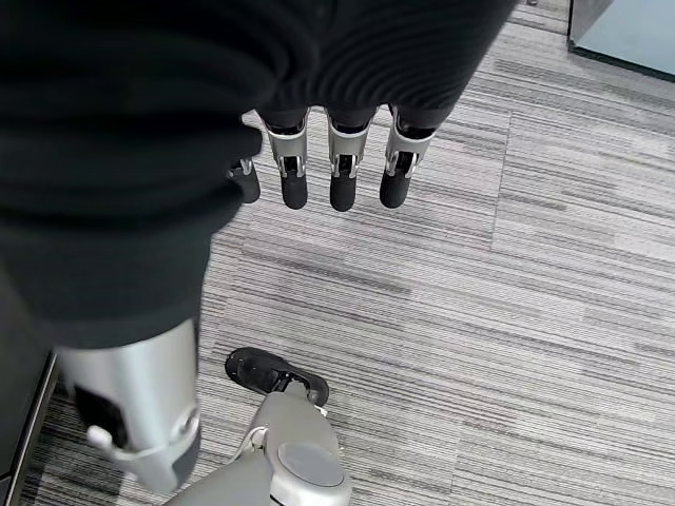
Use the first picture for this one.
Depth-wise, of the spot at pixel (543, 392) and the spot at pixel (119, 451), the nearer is the spot at pixel (119, 451).
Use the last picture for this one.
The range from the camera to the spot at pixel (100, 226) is 4.8 cm.
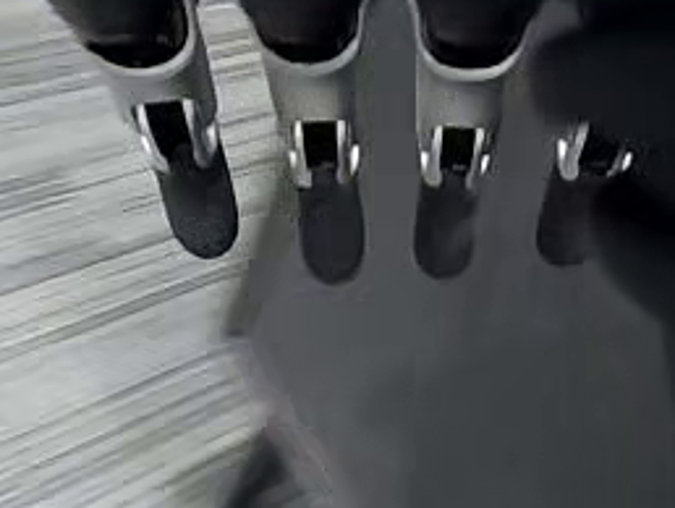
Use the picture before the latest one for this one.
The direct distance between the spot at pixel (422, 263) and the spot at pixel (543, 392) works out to 29.9 cm.
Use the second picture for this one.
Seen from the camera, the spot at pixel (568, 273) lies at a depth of 27.5 cm.
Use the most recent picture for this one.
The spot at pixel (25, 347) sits 68.5 cm from the camera.
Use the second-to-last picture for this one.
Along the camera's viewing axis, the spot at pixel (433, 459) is 56.3 cm out.
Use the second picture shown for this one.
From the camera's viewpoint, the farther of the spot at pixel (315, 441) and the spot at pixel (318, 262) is the spot at pixel (315, 441).
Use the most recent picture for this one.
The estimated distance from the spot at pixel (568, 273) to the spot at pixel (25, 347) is 52.9 cm.
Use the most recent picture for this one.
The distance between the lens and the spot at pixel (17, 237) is 74.7 cm.
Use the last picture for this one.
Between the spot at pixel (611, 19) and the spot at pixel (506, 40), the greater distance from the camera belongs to the spot at pixel (506, 40).
